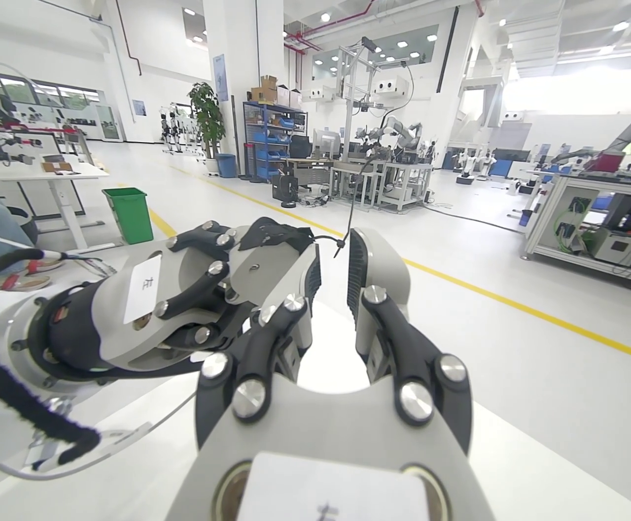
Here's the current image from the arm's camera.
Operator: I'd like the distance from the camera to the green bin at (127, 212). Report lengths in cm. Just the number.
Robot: 190.8
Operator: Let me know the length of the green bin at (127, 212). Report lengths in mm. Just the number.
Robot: 510
